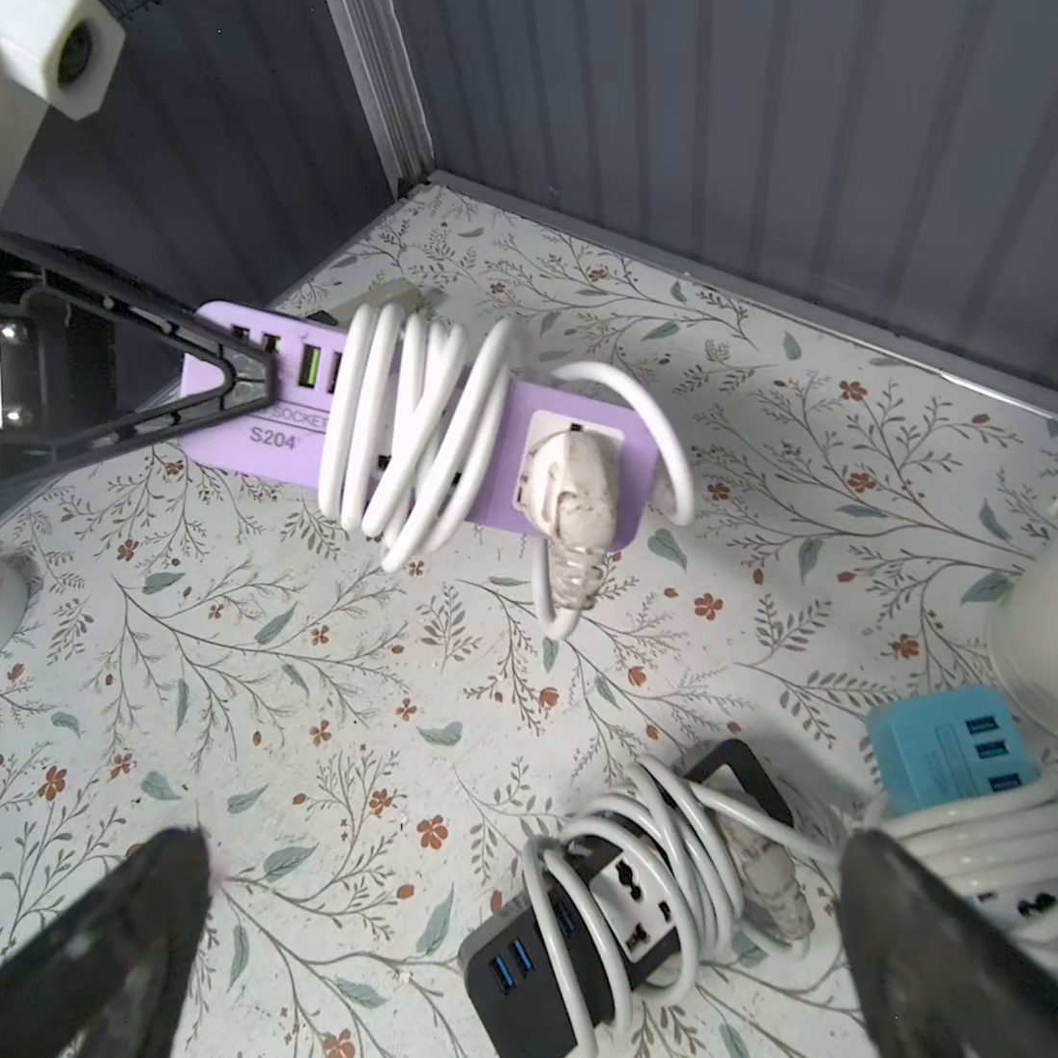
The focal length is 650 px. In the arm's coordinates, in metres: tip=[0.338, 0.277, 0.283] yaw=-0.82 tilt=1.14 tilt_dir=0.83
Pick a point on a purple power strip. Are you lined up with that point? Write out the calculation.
Purple power strip: pixel (269, 445)
Spot straight below the gripper: (614, 986)
Error right in the picture ≈ -0.091 m
Error up in the picture ≈ 0.121 m
Picture right, in the arm's axes = (cos(yaw), sin(yaw)) = (cos(-0.82), sin(-0.82)) = (0.682, -0.731)
Picture up, in the arm's axes = (-sin(yaw), cos(yaw)) = (0.731, 0.682)
Move = error right × picture right + error up × picture up = -0.091 × (0.682, -0.731) + 0.121 × (0.731, 0.682) = (0.026, 0.149) m
Target = tip + move = (0.338, 0.277) + (0.026, 0.149) = (0.364, 0.426) m
Length of the move = √(0.026² + 0.149²) = 0.151 m
Lined up (within 0.02 m)? 0.151 ≥ 0.02, so no
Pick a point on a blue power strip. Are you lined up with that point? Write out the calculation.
Blue power strip: pixel (945, 739)
Spot straight below the gripper: (614, 986)
Error right in the picture ≈ 0.147 m
Error up in the picture ≈ 0.079 m
Picture right, in the arm's axes = (cos(yaw), sin(yaw)) = (cos(-0.82), sin(-0.82)) = (0.682, -0.731)
Picture up, in the arm's axes = (-sin(yaw), cos(yaw)) = (0.731, 0.682)
Move = error right × picture right + error up × picture up = 0.147 × (0.682, -0.731) + 0.079 × (0.731, 0.682) = (0.158, -0.054) m
Target = tip + move = (0.338, 0.277) + (0.158, -0.054) = (0.496, 0.223) m
Length of the move = √(0.158² + (-0.054)²) = 0.167 m
Lined up (within 0.02 m)? 0.167 ≥ 0.02, so no
